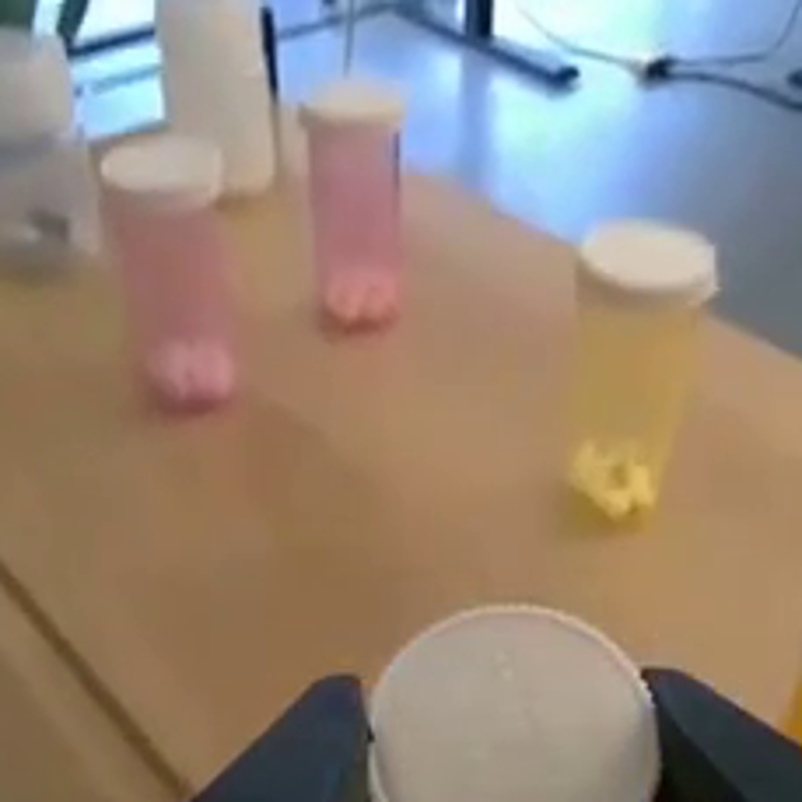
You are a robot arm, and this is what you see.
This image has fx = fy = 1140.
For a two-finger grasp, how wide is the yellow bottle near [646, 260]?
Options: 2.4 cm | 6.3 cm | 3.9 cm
2.4 cm
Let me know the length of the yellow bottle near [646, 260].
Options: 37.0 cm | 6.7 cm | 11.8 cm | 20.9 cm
6.7 cm
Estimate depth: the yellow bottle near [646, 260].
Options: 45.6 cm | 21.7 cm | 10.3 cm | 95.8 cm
21.7 cm
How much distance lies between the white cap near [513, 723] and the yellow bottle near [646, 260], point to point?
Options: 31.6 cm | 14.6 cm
14.6 cm
